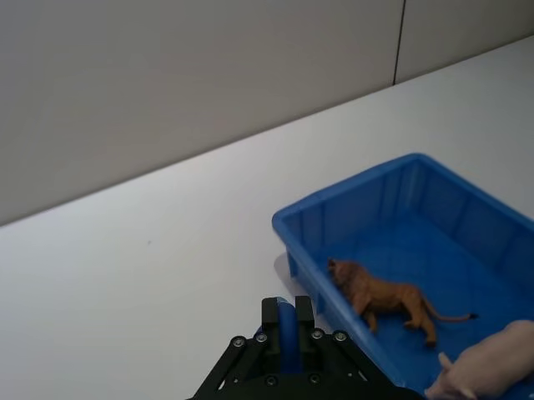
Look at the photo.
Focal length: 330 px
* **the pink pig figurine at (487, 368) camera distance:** 7.9 in
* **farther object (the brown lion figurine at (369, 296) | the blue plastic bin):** the blue plastic bin
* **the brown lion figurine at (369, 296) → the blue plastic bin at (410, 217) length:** 5.3 in
